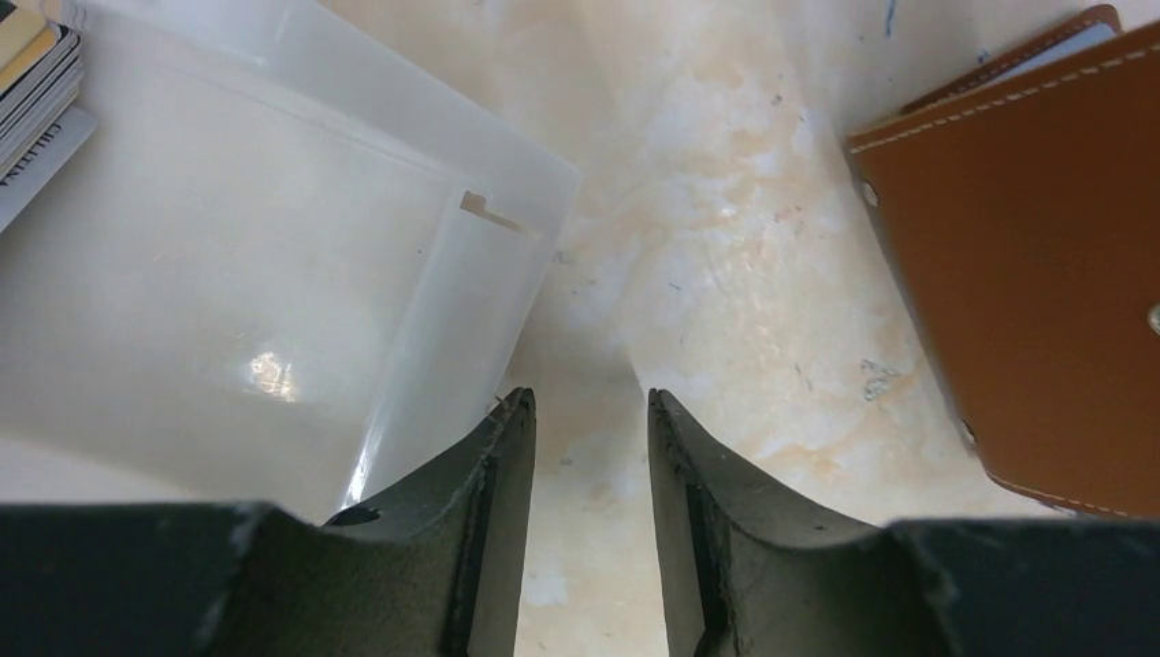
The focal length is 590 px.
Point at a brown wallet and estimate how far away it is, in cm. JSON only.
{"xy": [1008, 167], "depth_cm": 11.5}
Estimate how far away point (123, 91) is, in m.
0.135
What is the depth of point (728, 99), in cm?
14.9
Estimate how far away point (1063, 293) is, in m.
0.119
